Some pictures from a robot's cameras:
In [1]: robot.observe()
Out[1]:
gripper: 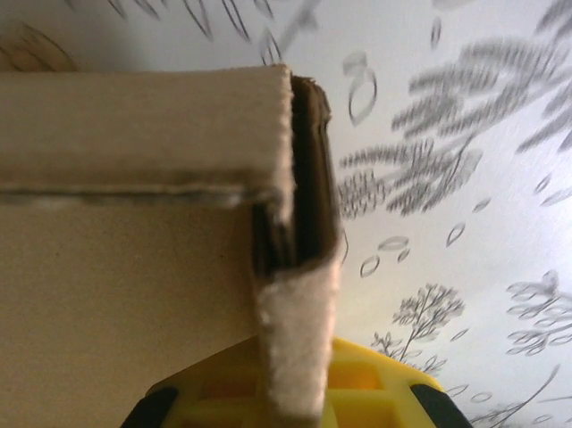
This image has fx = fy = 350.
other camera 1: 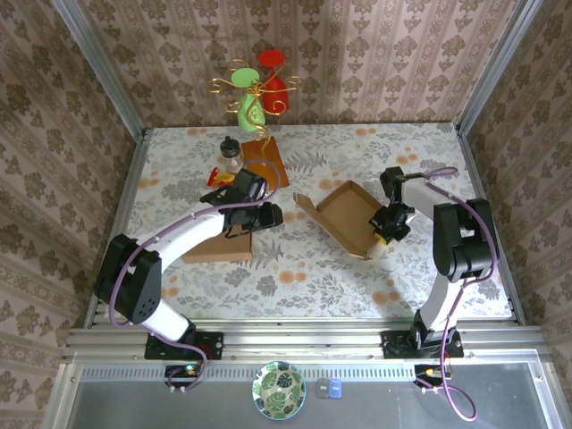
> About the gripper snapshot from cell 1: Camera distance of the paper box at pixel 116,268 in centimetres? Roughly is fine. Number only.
9
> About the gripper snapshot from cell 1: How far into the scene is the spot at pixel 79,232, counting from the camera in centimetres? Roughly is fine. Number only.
8
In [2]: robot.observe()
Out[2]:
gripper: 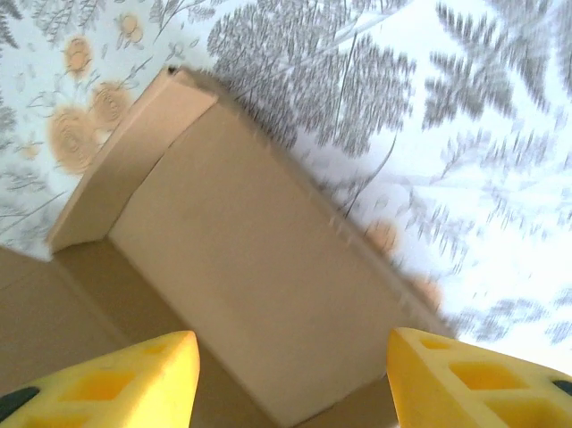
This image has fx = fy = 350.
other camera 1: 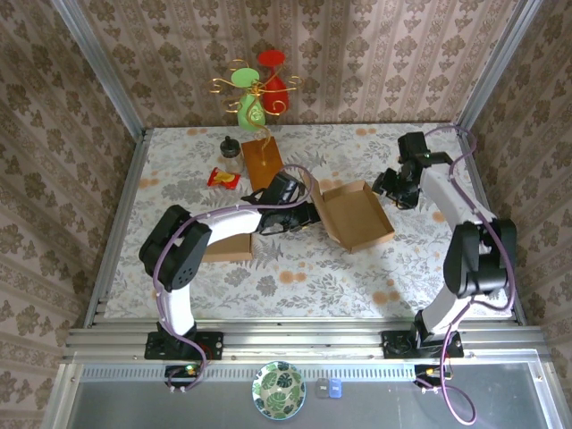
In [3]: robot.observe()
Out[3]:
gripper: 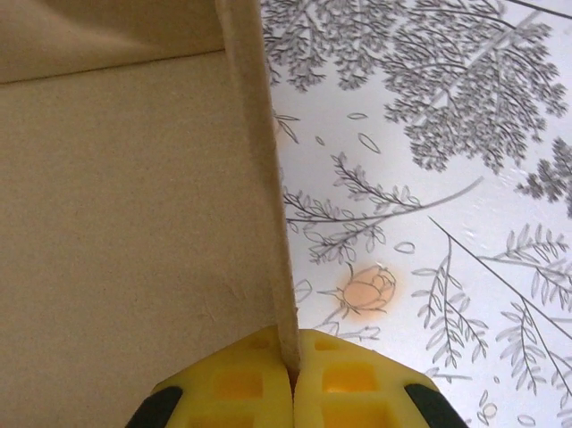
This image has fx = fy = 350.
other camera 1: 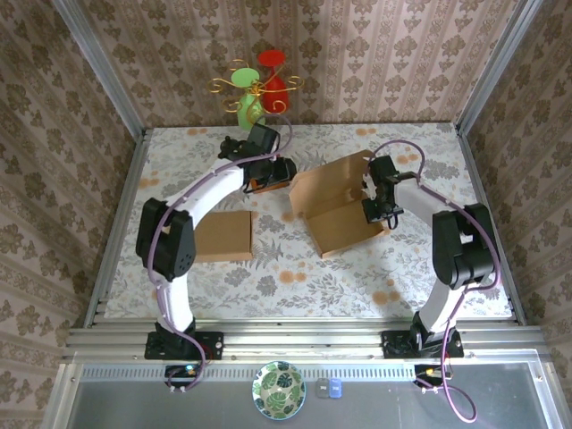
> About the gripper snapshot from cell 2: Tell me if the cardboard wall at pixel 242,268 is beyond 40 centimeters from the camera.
no
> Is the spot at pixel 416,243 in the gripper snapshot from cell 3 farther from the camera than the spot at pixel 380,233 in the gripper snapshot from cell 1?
yes
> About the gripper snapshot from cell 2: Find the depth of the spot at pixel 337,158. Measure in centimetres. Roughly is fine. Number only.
19
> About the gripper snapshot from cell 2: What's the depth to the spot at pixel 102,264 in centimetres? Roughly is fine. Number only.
23
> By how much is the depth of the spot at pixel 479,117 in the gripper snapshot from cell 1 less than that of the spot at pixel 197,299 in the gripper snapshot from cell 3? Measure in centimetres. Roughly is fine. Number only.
5
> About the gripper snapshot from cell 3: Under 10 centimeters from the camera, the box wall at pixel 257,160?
yes
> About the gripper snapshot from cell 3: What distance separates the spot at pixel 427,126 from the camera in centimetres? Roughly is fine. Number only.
12
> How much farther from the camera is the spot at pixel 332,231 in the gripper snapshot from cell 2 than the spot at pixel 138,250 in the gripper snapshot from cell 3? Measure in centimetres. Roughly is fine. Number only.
9
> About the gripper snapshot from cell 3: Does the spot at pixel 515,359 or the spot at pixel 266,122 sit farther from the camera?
spot at pixel 515,359
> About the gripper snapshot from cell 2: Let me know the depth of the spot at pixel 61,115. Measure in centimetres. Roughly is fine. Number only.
24
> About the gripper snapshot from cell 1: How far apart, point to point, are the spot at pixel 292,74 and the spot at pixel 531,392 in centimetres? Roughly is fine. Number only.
13
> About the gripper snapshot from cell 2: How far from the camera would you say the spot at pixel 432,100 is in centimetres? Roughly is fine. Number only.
17
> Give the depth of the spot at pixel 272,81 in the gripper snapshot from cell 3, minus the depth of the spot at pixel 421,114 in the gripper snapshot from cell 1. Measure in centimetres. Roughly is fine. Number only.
4
